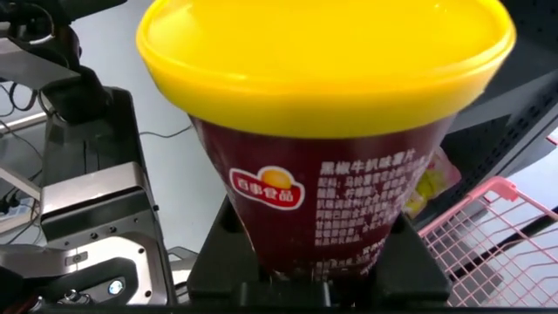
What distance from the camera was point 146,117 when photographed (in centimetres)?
158.1

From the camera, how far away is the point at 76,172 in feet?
1.409

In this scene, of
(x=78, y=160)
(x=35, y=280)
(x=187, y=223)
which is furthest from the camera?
(x=187, y=223)

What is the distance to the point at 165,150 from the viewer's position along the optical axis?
4.643ft

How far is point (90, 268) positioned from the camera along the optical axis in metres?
0.368

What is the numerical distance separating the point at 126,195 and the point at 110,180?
3.7cm

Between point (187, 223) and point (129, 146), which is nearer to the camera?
point (129, 146)

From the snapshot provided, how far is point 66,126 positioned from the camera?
47.4cm

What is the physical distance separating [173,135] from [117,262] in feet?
3.809

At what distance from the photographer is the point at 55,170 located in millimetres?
429

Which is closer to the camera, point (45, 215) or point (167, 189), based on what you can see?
point (45, 215)

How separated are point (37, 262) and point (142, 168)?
17.3cm

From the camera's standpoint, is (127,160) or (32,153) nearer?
(127,160)

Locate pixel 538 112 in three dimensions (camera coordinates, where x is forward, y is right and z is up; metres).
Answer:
(0.491, 0.455, 0.076)

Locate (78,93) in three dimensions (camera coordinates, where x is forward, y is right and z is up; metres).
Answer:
(0.444, -0.315, 0.099)

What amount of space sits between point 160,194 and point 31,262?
960mm

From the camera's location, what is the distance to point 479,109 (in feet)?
1.267

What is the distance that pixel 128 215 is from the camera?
42.3 centimetres

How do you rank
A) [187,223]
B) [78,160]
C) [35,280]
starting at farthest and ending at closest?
[187,223]
[78,160]
[35,280]

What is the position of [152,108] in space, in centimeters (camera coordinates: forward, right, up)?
(161.4, -72.0, 27.2)

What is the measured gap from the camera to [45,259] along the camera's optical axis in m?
0.356

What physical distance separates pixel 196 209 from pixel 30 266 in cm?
88.2

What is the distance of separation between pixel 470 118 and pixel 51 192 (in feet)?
1.976
